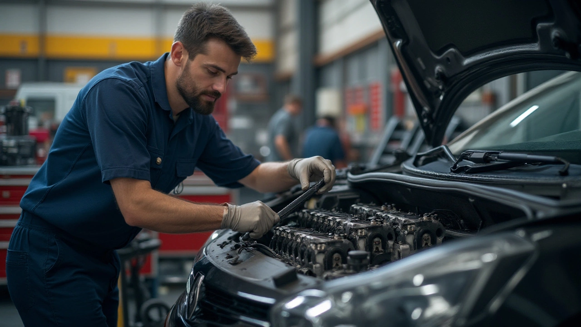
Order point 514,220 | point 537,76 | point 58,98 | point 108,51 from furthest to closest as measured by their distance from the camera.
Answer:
point 108,51, point 58,98, point 537,76, point 514,220

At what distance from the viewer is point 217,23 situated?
5.32 feet

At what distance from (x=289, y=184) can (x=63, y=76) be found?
10.9 metres

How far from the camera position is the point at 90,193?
1573 millimetres

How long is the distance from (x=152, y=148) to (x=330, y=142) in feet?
11.8

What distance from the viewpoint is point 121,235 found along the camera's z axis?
5.49ft

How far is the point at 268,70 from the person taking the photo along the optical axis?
12367mm

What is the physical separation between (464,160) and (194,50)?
1002 millimetres

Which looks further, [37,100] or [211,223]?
[37,100]

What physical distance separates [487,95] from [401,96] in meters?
1.82

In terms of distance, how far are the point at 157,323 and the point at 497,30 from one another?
7.39 ft

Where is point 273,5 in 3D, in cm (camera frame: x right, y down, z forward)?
(-43, -406, 1217)

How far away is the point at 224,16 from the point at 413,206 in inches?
37.6

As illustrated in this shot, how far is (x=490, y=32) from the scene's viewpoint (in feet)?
5.53

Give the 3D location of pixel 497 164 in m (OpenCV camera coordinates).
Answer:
(0.62, 0.00, 1.41)

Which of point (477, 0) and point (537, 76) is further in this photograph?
point (537, 76)

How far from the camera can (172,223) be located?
144 centimetres

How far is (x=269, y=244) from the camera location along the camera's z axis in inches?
63.7

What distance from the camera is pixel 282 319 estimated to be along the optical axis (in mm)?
952

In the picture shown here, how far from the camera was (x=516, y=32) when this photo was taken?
1619 mm

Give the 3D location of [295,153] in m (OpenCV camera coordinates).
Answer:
(0.07, -0.14, 6.62)

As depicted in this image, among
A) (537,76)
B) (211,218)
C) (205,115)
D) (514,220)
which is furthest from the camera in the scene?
(537,76)

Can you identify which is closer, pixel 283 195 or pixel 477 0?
pixel 477 0
